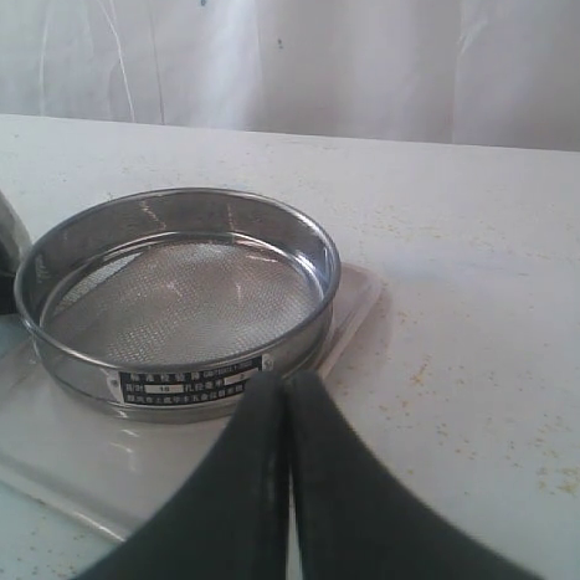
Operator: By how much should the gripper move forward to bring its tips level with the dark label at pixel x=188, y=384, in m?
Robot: approximately 0.176m
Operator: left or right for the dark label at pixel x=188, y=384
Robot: left
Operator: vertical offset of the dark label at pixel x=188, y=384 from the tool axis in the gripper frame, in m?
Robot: 0.100m down
